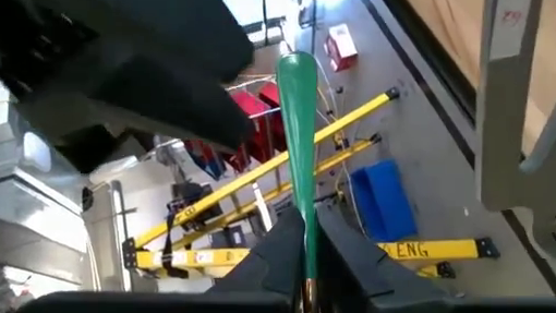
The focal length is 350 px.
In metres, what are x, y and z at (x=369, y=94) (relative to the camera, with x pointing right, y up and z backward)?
(0.658, 0.449, -2.565)

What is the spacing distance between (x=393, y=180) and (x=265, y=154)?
1917 mm

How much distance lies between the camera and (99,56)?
12.4 centimetres

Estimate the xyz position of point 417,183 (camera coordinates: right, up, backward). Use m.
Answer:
(0.887, -0.175, -2.249)

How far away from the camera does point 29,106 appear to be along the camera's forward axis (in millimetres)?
125

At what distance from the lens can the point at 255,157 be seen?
4.14 meters

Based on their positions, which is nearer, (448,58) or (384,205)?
(448,58)

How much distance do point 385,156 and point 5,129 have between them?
295.1 centimetres

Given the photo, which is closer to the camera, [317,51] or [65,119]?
[65,119]

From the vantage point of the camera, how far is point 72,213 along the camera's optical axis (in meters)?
3.76

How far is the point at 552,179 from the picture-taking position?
177 millimetres

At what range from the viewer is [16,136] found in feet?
9.35

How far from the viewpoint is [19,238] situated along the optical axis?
2.98m

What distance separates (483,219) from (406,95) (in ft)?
2.62

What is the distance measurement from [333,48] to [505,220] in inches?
66.31

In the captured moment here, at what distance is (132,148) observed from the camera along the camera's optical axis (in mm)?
172

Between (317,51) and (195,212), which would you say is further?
(317,51)
